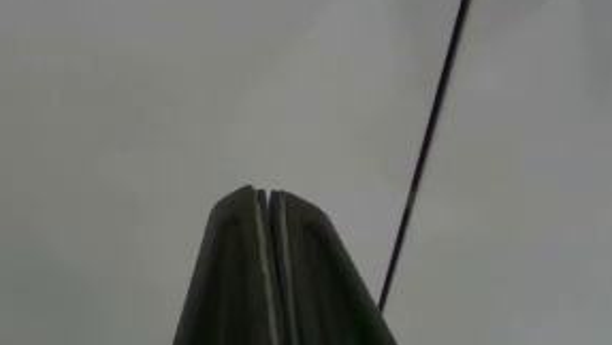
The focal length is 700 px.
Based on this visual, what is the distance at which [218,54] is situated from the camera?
1.213 ft

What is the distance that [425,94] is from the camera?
37.8cm

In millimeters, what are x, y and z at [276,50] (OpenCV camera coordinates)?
(-16, -62, 365)

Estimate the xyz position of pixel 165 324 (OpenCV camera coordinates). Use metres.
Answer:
(-0.116, 0.127, 0.562)

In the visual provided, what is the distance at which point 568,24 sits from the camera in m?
0.343

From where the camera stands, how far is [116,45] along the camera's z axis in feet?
1.212

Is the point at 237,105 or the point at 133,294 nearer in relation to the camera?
the point at 237,105

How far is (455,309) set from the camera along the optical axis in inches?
20.09

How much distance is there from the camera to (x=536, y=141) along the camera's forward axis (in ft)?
1.292

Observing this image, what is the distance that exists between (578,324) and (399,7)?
0.286 m

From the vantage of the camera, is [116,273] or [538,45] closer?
[538,45]

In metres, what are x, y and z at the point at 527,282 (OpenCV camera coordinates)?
(0.145, 0.074, 0.478)

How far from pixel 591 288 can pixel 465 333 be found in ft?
0.314

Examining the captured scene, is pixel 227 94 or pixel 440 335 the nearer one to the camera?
pixel 227 94

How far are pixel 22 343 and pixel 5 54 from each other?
33.8cm

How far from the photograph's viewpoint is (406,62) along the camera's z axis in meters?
0.365

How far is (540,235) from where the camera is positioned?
0.445m

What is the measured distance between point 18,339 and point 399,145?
1.352 ft

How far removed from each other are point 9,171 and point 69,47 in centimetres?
12.0

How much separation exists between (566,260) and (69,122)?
32.0cm

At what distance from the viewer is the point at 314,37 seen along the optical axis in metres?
0.359
